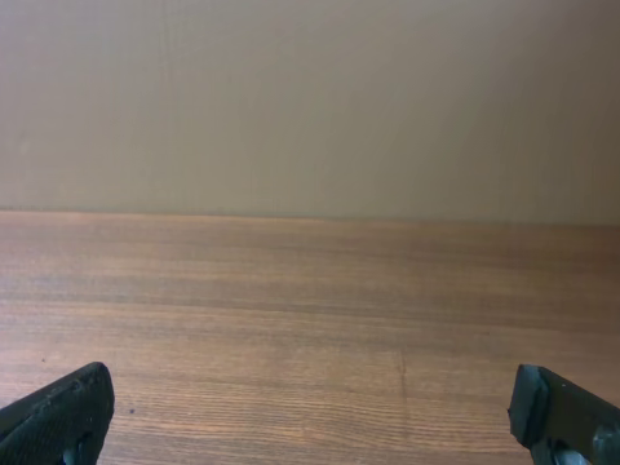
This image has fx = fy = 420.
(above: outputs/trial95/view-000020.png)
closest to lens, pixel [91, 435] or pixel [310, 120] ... Pixel [91, 435].
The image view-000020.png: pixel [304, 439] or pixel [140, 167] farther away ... Pixel [140, 167].
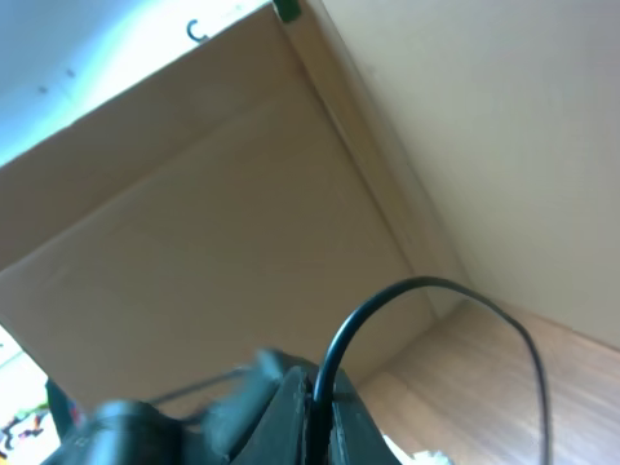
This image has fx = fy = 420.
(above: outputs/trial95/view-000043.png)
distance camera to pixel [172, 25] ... 204.2 cm.
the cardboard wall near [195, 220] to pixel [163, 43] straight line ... 163.0 cm.
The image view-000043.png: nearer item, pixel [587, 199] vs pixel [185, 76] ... Pixel [587, 199].
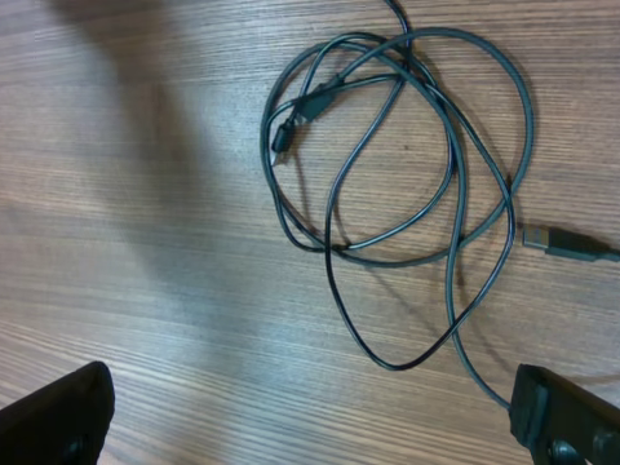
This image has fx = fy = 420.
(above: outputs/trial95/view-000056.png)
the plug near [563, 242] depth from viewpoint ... 22.5 cm.
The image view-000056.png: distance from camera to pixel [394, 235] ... 26.2 cm.
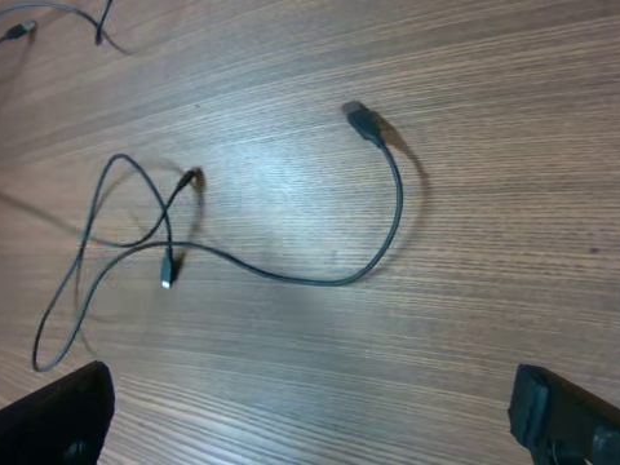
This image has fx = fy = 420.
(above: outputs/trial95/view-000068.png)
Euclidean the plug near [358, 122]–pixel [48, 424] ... 27.3 cm.
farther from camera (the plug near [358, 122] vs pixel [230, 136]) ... Pixel [230, 136].
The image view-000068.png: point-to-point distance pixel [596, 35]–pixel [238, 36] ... 26.6 cm.
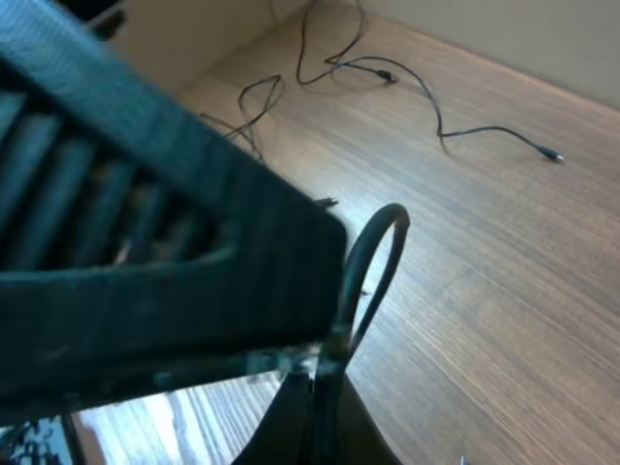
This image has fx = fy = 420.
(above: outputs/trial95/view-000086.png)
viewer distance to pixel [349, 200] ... 54.7 cm.
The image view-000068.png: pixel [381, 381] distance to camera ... 30.0 cm.
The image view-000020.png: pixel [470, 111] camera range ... 55.4 cm.
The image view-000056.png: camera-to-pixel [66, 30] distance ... 30.0 cm.
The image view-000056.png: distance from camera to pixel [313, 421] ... 32.5 cm.
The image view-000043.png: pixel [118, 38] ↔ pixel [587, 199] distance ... 214.1 cm.
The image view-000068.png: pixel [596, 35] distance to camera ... 24.0 cm.
